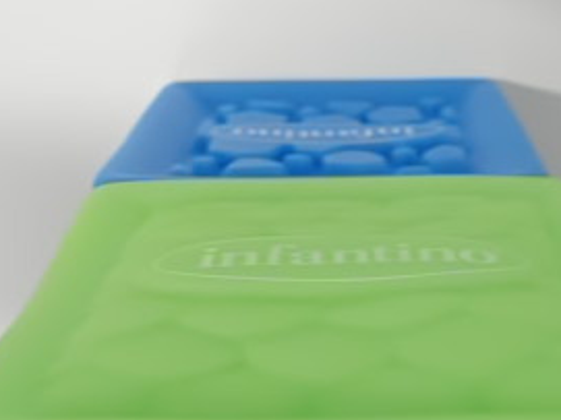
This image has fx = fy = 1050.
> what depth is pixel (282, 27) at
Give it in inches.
6.5 inches
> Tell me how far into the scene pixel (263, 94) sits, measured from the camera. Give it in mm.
163 millimetres
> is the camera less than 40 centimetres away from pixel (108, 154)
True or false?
true
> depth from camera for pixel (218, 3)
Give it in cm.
16.5 centimetres
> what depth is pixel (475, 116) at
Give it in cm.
15.0 centimetres
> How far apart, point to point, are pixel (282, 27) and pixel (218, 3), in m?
0.011 metres
